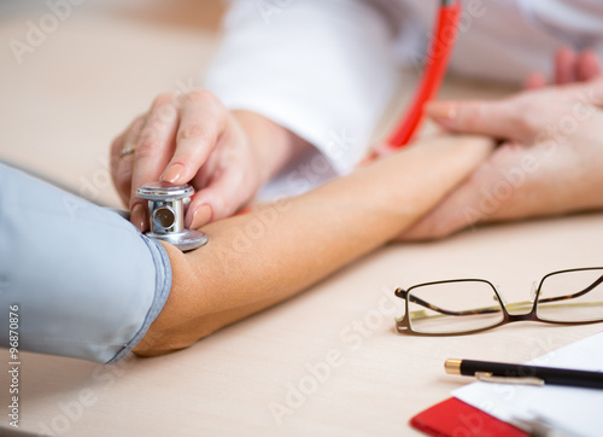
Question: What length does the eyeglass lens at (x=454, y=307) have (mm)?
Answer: Approximately 52 millimeters.

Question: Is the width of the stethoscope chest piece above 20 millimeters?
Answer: Yes.

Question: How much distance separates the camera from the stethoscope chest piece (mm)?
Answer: Approximately 569 millimeters.

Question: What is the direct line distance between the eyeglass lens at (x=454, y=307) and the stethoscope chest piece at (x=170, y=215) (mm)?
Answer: Approximately 169 millimeters.

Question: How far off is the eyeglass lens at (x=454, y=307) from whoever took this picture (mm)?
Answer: Approximately 594 millimeters.

